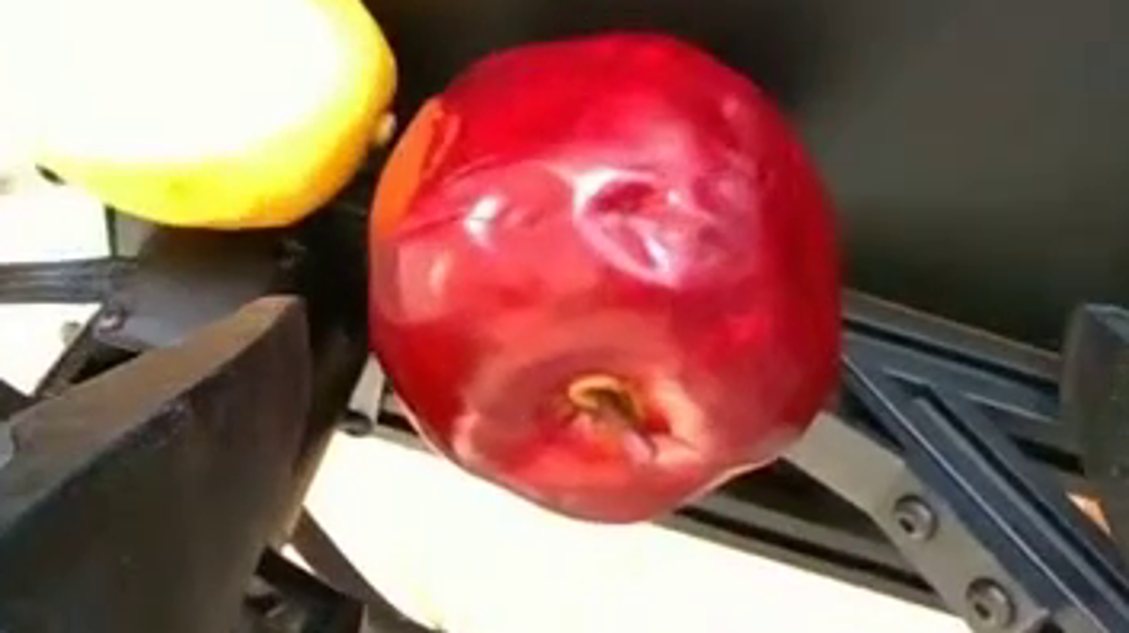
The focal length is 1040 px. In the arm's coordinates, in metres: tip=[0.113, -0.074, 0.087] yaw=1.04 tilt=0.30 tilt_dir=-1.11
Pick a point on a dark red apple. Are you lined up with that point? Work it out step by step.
Dark red apple: pixel (606, 273)
Where the gripper would land: (667, 231)
Offset right in the picture ≈ -0.007 m
Offset up in the picture ≈ -0.003 m
Picture right, in the arm's axes = (cos(yaw), sin(yaw)) = (cos(1.04), sin(1.04)) = (0.506, 0.862)
Picture up, in the arm's axes = (-sin(yaw), cos(yaw)) = (-0.862, 0.506)
Move = offset right · picture right + offset up · picture up = -0.007 · (0.506, 0.862) + (-0.003) · (-0.862, 0.506) = (-0.001, -0.008) m
Goal = tip + move = (0.113, -0.074) + (-0.001, -0.008) = (0.112, -0.082) m
Length of the move = √((-0.001)² + (-0.008)²) = 0.008 m
Lined up (within 0.02 m)? 0.008 < 0.02, so yes
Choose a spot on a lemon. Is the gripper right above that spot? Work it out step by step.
Lemon: pixel (174, 65)
Where the gripper would land: (667, 231)
Offset right in the picture ≈ -0.084 m
Offset up in the picture ≈ -0.004 m
Picture right, in the arm's axes = (cos(yaw), sin(yaw)) = (cos(1.04), sin(1.04)) = (0.506, 0.862)
Picture up, in the arm's axes = (-sin(yaw), cos(yaw)) = (-0.862, 0.506)
Move = offset right · picture right + offset up · picture up = -0.084 · (0.506, 0.862) + (-0.004) · (-0.862, 0.506) = (-0.039, -0.074) m
Goal = tip + move = (0.113, -0.074) + (-0.039, -0.074) = (0.074, -0.148) m
Length of the move = √((-0.039)² + (-0.074)²) = 0.084 m
Lined up (within 0.02 m)? 0.084 ≥ 0.02, so no
